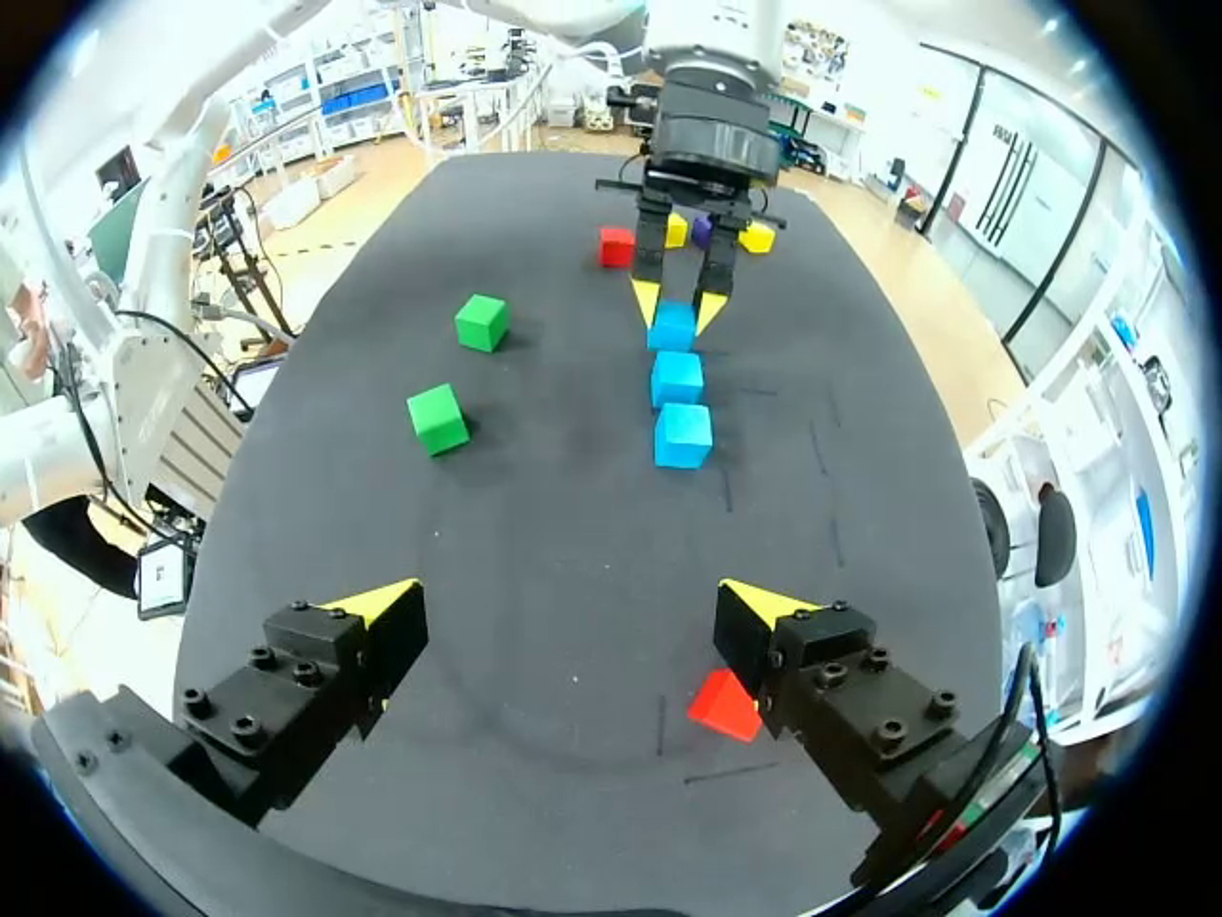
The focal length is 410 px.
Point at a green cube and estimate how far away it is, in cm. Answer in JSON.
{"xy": [434, 409], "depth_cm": 23.8}
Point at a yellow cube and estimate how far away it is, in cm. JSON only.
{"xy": [757, 237], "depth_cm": 40.0}
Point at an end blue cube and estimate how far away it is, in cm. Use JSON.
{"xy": [673, 333], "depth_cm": 28.4}
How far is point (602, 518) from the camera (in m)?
0.239
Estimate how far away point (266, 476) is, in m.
0.237
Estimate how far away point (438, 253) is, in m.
0.382
